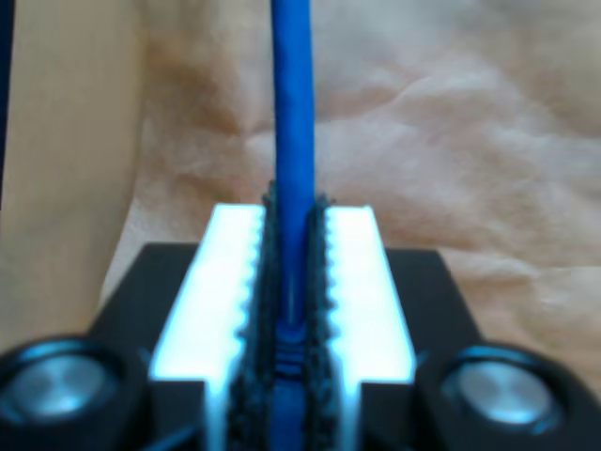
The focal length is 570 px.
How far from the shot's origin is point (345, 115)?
16.6cm

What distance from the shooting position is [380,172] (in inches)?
6.70

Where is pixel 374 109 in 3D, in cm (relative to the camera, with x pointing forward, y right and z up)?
(16.5, 1.9, 3.3)

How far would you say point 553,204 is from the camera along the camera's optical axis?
0.168 metres

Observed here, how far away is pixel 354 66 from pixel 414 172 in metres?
0.035

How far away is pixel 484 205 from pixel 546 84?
37mm

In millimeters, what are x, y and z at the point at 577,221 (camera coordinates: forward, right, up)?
(170, 80, 1)

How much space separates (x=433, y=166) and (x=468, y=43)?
0.035 m

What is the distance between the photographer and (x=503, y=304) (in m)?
0.180

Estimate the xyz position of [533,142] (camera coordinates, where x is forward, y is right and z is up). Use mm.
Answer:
(162, 64, 23)

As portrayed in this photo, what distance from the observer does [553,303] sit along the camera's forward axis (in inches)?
7.04

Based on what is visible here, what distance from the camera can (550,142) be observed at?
0.532ft

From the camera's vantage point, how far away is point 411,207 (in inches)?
6.80

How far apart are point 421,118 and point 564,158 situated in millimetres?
42

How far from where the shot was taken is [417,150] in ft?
0.550

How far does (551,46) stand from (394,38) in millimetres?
42

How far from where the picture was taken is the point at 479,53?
15.6 centimetres
